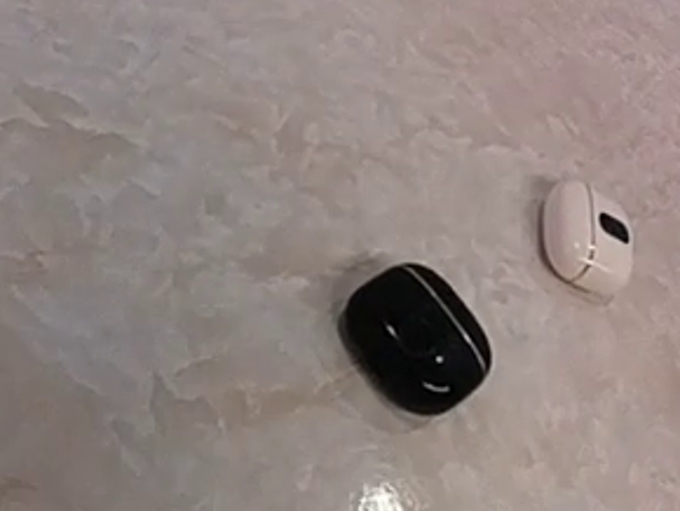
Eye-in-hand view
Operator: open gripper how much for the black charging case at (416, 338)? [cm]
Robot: Around 5.2 centimeters across.
